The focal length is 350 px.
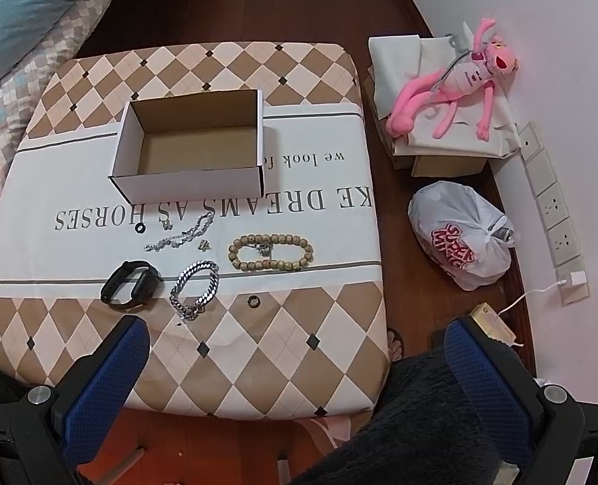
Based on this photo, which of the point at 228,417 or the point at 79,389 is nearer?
the point at 79,389

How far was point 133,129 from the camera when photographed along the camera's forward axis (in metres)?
0.414

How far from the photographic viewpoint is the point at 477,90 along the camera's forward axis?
31.27 inches

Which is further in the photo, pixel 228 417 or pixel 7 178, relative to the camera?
pixel 7 178

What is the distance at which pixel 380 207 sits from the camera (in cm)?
94.4

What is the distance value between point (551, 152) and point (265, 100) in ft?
2.112

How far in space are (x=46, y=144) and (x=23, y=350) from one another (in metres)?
0.323

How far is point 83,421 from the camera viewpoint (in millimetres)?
65

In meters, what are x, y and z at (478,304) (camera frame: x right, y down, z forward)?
(0.481, 0.173, 0.853)

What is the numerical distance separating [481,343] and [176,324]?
34.7 cm

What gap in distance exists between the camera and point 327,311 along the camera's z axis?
0.390 metres

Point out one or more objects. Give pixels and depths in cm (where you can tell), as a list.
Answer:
- black band (131,282)
- cloth-covered table (277,367): 36.4 cm
- pink plush toy (455,87): 79.8 cm
- silver chain bracelet (195,282)
- white plastic bag (466,235): 72.0 cm
- thin silver chain (182,237)

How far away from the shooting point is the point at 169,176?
1.207ft

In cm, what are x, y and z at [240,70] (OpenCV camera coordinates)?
(-9.4, -27.4, 51.2)

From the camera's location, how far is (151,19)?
1208 millimetres

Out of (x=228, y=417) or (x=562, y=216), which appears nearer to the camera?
(x=228, y=417)

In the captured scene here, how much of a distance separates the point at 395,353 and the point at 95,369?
77.3 cm

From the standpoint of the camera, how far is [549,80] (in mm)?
586
